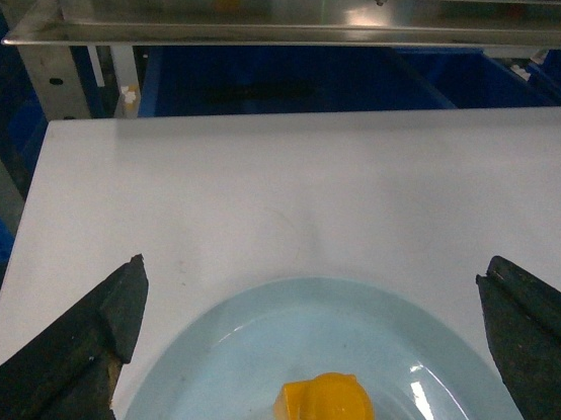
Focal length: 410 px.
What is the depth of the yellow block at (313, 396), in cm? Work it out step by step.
Physical span ≈ 3.4 cm
Edges: (278, 396), (368, 396)
Apparent span = 368 − 278 = 90 px
Distance from the camera = focal length × physical span ÷ apparent span = 410 × 3.4 ÷ 90 = 15.5 cm
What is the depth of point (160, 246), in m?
0.242
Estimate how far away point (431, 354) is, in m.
0.204
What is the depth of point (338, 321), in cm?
21.4
